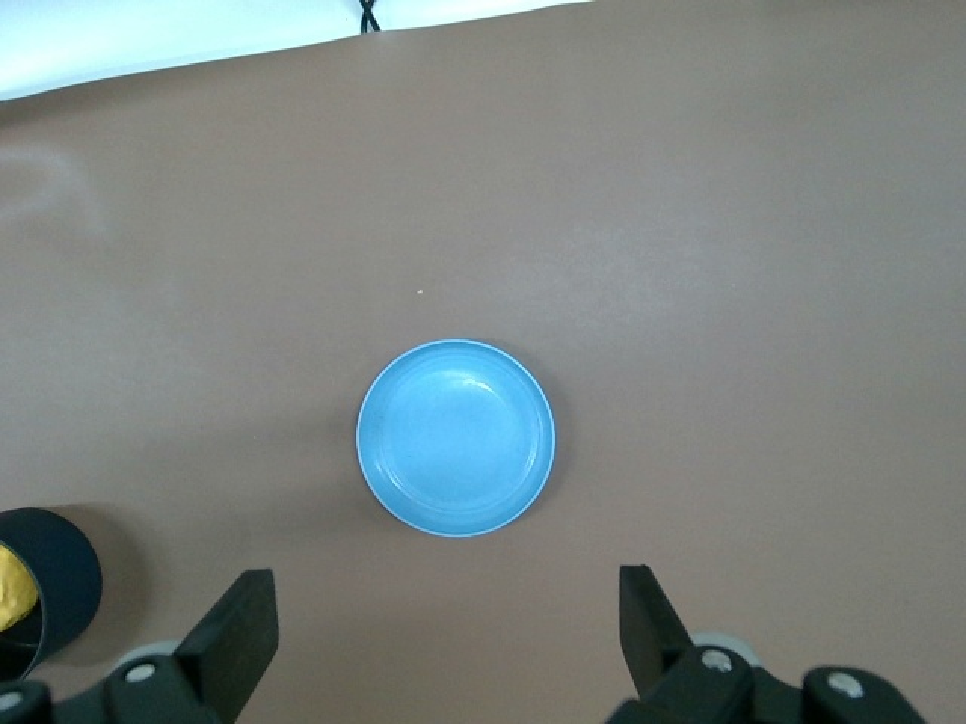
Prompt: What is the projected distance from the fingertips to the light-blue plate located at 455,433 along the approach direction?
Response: Depth-wise, along the approach, the light-blue plate located at 455,433 lies in front of the fingers by 42.9 cm.

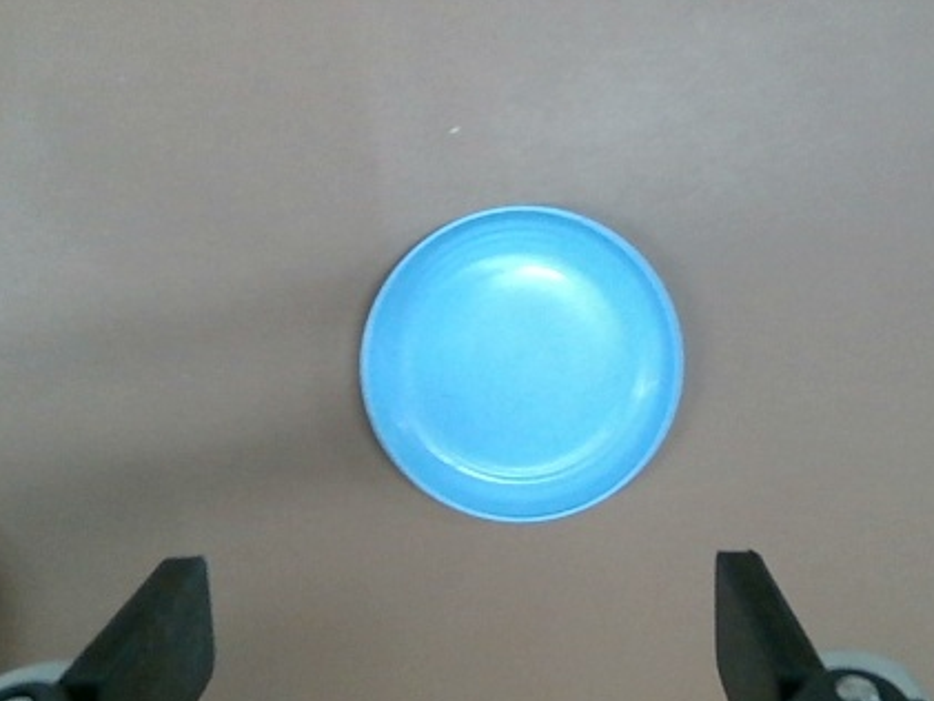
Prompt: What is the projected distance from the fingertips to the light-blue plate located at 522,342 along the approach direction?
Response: Depth-wise, along the approach, the light-blue plate located at 522,342 lies in front of the fingers by 38.3 cm.

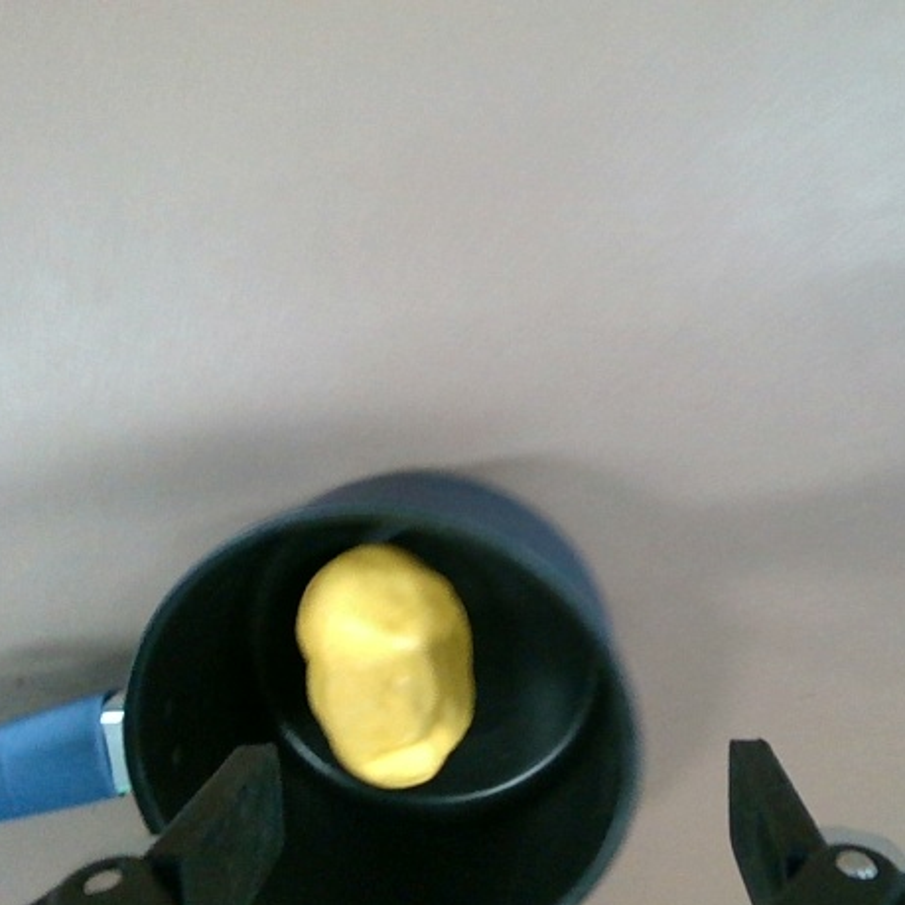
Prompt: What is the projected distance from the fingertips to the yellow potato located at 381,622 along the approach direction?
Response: Depth-wise, along the approach, the yellow potato located at 381,622 lies in front of the fingers by 11.4 cm.

